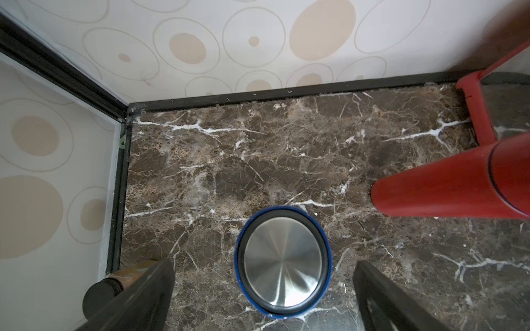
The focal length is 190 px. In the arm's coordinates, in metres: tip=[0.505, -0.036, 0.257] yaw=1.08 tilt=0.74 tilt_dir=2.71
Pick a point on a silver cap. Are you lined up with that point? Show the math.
Silver cap: pixel (282, 261)
Going straight down, the gripper lands at: (265, 259)
Offset right in the image: about 0.012 m
Offset up in the image: about -0.001 m
Image right, in the arm's axes = (cos(yaw), sin(yaw)) = (cos(1.08), sin(1.08)) = (0.471, 0.882)
Image up, in the arm's axes = (-sin(yaw), cos(yaw)) = (-0.882, 0.471)
Move = offset right * image right + offset up * image up = 0.012 * (0.471, 0.882) + (-0.001) * (-0.882, 0.471) = (0.007, 0.010) m
Target = tip + move = (0.505, -0.036) + (0.007, 0.010) = (0.512, -0.026) m
Distance to move = sqrt(0.007^2 + 0.010^2) = 0.012 m
Lined up (within 0.02 m)? 0.012 < 0.02, so yes
